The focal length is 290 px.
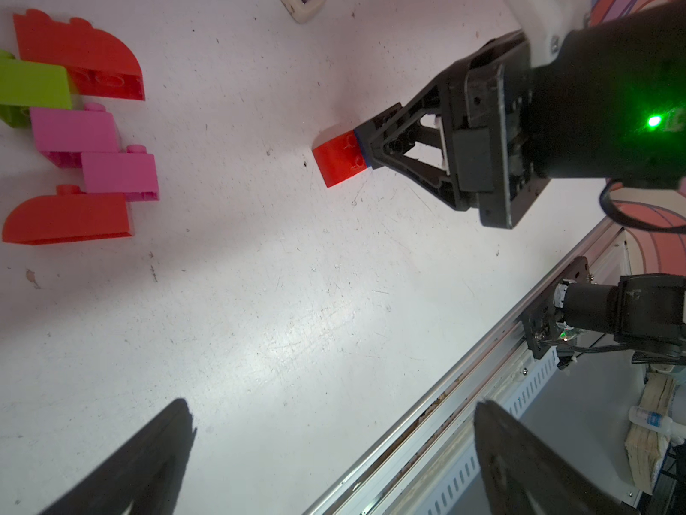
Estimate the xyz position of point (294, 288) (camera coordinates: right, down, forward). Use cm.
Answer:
(-3.9, 2.3, 22.8)

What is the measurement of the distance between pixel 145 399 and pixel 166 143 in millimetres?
152

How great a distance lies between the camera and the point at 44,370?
5.87 inches

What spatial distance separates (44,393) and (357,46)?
0.323 metres

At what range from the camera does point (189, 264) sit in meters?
0.187

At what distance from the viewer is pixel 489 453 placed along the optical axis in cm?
8.9

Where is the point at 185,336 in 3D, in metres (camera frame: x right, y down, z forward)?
(-0.105, 0.049, 0.186)

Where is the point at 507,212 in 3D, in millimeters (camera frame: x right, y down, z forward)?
(77, -20, 139)

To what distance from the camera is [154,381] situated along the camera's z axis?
0.582 feet

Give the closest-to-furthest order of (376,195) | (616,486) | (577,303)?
(376,195) → (577,303) → (616,486)

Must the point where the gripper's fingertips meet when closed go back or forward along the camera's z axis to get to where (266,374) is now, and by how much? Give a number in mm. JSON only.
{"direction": "forward", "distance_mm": 121}

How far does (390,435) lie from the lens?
0.284m

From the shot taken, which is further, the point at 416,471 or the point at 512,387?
the point at 512,387

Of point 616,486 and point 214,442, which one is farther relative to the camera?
point 616,486

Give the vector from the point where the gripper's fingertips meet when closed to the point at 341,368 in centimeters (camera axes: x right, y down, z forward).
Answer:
(0.3, 4.2, 15.7)

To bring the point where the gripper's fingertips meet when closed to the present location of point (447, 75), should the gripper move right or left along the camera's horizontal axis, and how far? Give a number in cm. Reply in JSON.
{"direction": "right", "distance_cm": 5.3}

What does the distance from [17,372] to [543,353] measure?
1.760ft

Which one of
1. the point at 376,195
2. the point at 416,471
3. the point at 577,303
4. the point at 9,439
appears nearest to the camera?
the point at 9,439

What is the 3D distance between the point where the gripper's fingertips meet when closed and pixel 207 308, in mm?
133

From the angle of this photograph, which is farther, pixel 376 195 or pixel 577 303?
pixel 577 303

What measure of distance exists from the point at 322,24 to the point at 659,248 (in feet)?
2.442

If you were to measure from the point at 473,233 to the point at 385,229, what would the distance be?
136 mm

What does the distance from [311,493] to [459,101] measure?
281 millimetres

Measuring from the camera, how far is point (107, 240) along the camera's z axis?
0.163 metres

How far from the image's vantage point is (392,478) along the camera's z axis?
0.935 feet

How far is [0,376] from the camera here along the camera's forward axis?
140mm

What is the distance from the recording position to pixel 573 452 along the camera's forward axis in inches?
19.45
